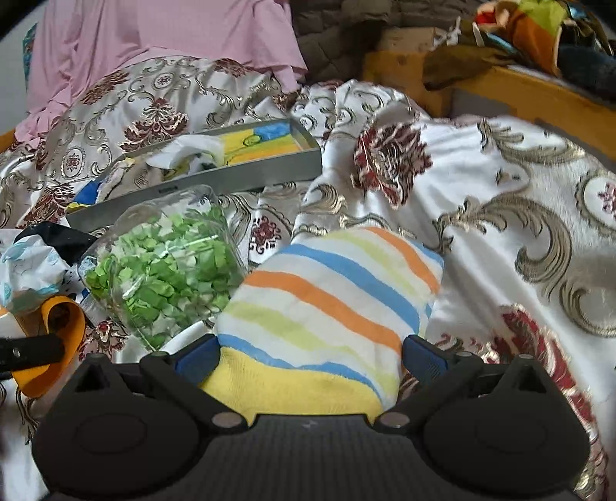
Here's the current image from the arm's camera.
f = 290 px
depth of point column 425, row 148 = 26.5 cm
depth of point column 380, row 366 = 13.7 cm
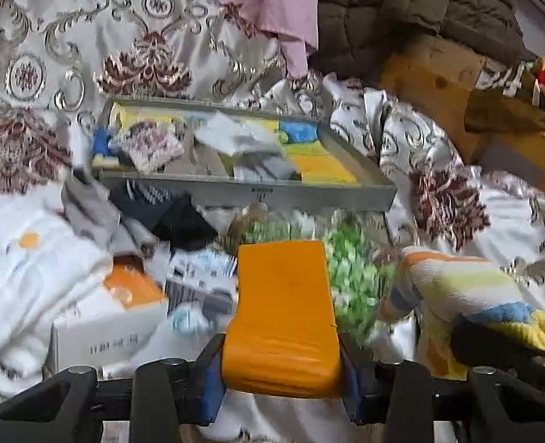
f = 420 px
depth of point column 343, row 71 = 91.6 cm
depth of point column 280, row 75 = 82.0 cm
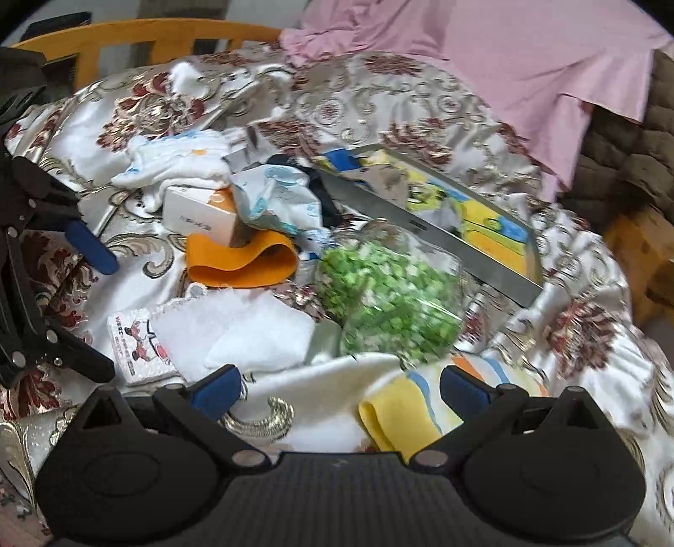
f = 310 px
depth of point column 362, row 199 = 39.2 cm
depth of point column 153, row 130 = 30.2 cm
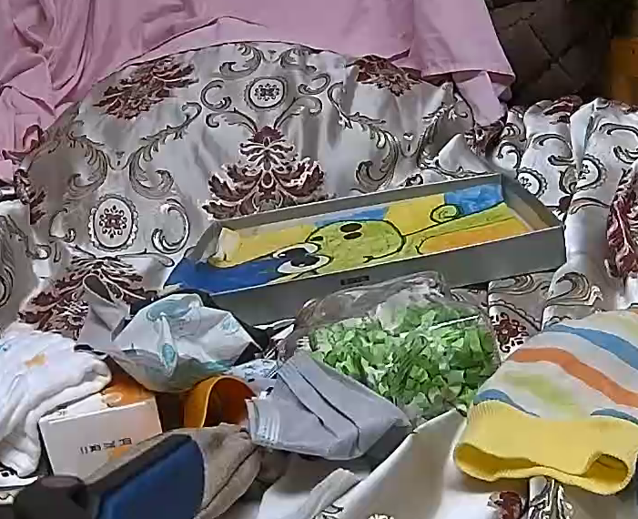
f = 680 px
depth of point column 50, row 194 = 87.4 cm
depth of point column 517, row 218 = 70.8 cm
